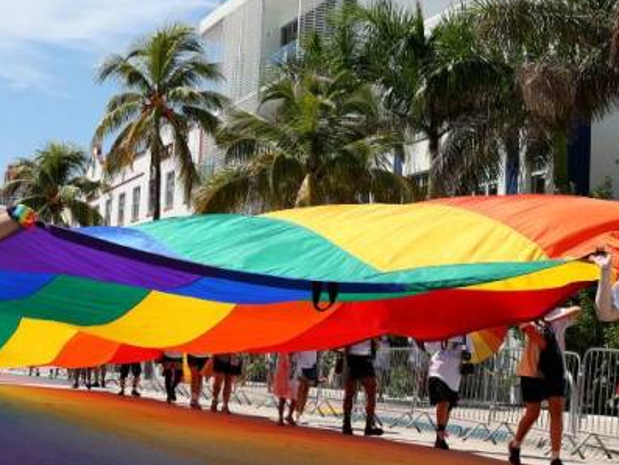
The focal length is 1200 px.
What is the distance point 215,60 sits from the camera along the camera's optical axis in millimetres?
49373

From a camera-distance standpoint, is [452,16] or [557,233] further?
[452,16]

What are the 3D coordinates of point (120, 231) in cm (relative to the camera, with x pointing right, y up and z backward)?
(-169, 1, -1062)

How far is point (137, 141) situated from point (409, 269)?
3040 centimetres

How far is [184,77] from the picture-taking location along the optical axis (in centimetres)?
3913

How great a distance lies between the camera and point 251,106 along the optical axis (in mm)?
44835

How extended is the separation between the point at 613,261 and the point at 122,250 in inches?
159

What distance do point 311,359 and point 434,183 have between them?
37.7 feet

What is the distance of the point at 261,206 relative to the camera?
3608cm

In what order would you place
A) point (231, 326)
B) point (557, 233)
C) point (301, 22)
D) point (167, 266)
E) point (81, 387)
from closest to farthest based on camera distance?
point (167, 266) < point (557, 233) < point (231, 326) < point (81, 387) < point (301, 22)

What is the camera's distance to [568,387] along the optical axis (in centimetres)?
1760

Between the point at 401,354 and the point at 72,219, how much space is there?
3706cm

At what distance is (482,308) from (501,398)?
27.7ft

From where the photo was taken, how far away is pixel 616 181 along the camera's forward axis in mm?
32655

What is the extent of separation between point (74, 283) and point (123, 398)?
14.1 metres

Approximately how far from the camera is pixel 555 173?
28.4 metres

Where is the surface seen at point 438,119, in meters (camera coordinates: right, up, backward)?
(3.22, 2.82, -30.31)

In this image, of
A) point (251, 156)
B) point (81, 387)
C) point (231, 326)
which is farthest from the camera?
point (251, 156)

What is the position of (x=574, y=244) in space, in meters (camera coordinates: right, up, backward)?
(2.08, -0.09, -9.62)

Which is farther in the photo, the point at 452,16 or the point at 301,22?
the point at 301,22

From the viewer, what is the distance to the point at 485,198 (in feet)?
36.0

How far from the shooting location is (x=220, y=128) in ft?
119

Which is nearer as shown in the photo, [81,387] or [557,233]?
[557,233]
